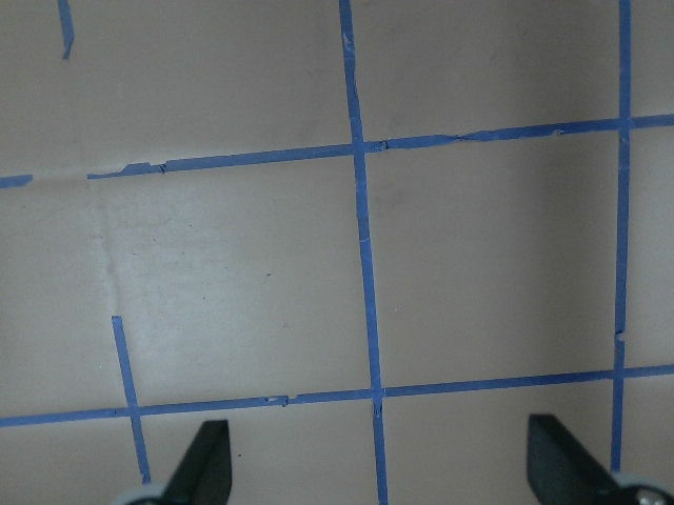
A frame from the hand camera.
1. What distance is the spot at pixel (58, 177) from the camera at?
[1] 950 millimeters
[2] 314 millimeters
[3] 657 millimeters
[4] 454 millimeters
4
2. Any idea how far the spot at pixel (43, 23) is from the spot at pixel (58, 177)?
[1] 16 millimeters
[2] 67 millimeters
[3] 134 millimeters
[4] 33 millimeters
3
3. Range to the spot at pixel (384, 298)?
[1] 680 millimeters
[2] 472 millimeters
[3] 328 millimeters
2
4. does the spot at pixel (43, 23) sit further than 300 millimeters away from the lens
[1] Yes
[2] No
1
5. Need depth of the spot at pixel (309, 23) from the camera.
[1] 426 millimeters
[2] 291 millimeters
1
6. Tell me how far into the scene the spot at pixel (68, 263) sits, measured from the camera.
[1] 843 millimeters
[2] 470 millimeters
2
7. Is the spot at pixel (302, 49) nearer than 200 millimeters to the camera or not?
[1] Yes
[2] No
2
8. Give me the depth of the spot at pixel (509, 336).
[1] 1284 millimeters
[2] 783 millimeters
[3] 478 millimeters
3
